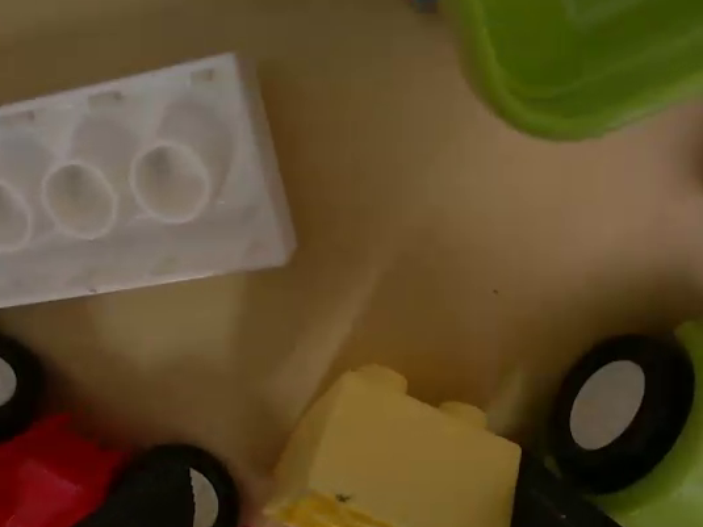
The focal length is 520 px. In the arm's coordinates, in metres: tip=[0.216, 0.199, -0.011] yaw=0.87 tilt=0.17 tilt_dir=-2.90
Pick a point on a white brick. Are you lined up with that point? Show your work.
White brick: at (95, 191)
Spot straight below the gripper: (353, 430)
Error right in the picture ≈ -0.041 m
Error up in the picture ≈ 0.052 m
Picture right, in the arm's axes = (cos(yaw), sin(yaw)) = (cos(0.87), sin(0.87)) = (0.645, 0.764)
Picture up, in the arm's axes = (-sin(yaw), cos(yaw)) = (-0.764, 0.645)
Move = error right * picture right + error up * picture up = -0.041 * (0.645, 0.764) + 0.052 * (-0.764, 0.645) = (-0.066, 0.002) m
Target = tip + move = (0.216, 0.199) + (-0.066, 0.002) = (0.150, 0.201) m
Distance to move = sqrt((-0.066)^2 + 0.002^2) = 0.066 m
Lined up (within 0.02 m)? 0.066 >= 0.02, so no
